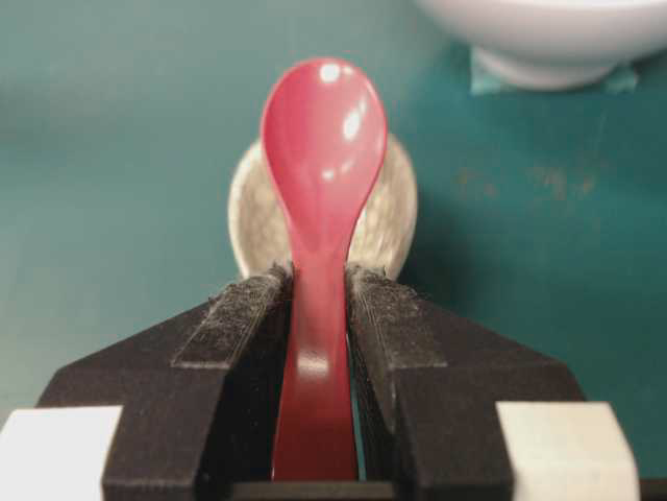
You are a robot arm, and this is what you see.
Report the depth value at the spot at pixel (92, 67). I need it in cm. Leave out the unit.
32.0
Say the depth of the spot at pixel (281, 52). I need it in cm. Leave out the unit.
31.2
Does the gap between the lens and the spot at pixel (146, 52) exceed 20 centimeters?
Yep
how far away is the spot at pixel (459, 330) from the camera in this shot
I need it in cm. Leave out the unit.
10.4
So how far away from us is the spot at pixel (313, 186) in this picture, in cm? Leave out the unit.
17.5
